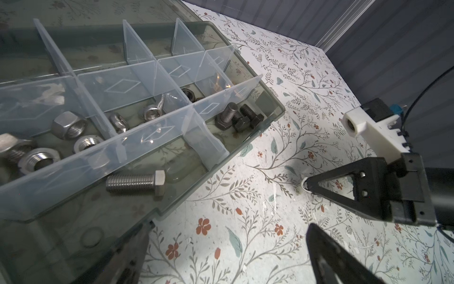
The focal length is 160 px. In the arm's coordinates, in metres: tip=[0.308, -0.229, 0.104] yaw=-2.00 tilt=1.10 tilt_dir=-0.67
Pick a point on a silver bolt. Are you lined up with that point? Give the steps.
Silver bolt: at (120, 184)
Spot straight below the gripper: (191, 240)
Error right in the picture ≈ -0.073 m
Error up in the picture ≈ 0.039 m
Picture right, in the arm's axes = (cos(yaw), sin(yaw)) = (cos(-2.00), sin(-2.00)) = (-0.416, -0.909)
Picture up, in the arm's axes = (-sin(yaw), cos(yaw)) = (0.909, -0.416)
Move = error right × picture right + error up × picture up = -0.073 × (-0.416, -0.909) + 0.039 × (0.909, -0.416) = (0.066, 0.050) m
Goal = tip + move = (0.308, -0.229) + (0.066, 0.050) = (0.374, -0.179) m
Distance to move = √(0.066² + 0.050²) = 0.083 m
Lined up (within 0.02 m)? 0.083 ≥ 0.02, so no
